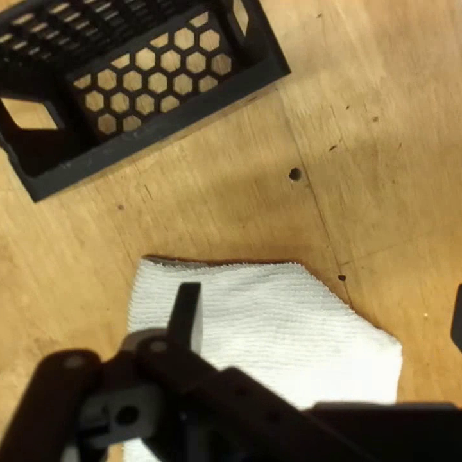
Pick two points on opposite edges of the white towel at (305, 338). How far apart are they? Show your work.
True size ≈ 22.4 cm
Endpoints: (139, 264), (397, 380)
Apparent size = √((397 − 139)² + (380 − 264)²) = 283 px
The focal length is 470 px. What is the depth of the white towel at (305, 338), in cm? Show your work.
Depth = focal length × true size ÷ apparent size = 470 × 22.4 ÷ 283 = 37.2 cm
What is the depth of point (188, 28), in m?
0.329
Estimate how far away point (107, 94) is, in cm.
33.7
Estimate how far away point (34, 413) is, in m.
0.091
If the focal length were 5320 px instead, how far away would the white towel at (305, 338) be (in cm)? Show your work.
Depth = focal length × true size ÷ apparent size = 5320 × 22.4 ÷ 283 = 421.1 cm
